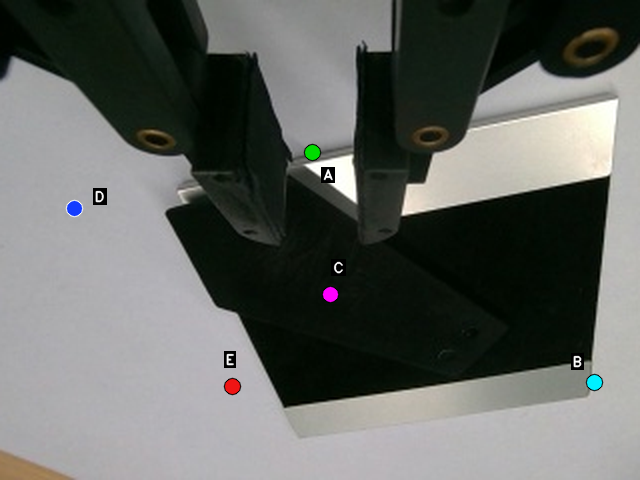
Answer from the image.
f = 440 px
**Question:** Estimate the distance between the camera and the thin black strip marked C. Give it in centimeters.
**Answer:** The camera sees the thin black strip marked C at a depth of 18.6 cm.

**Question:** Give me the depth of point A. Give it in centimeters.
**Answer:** The distance from the camera to point A is 16.7 cm.

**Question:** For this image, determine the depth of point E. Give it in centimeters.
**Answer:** The photo places point E at a depth of 24.0 cm.

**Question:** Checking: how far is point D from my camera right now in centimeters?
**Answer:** The camera is separated from point D by 18.9 cm.

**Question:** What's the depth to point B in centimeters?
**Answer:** Point B appears at a camera distance of 22.0 cm.

